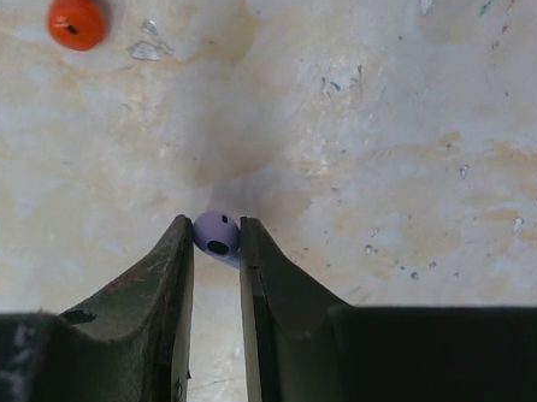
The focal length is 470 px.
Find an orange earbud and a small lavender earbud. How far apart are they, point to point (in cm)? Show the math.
Orange earbud: at (77, 24), depth ≈ 13.0 cm
Small lavender earbud: at (216, 231), depth ≈ 13.8 cm
Offset across the image ≈ 6.9 cm
Depth offset = 13.8 − 13.0 = 0.8 cm
Total distance = √(offset across the image² + depth offset²) = √(6.9² + 0.8²) = 6.9 cm
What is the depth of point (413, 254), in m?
0.17
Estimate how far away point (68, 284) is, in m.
0.17
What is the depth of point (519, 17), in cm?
13.8
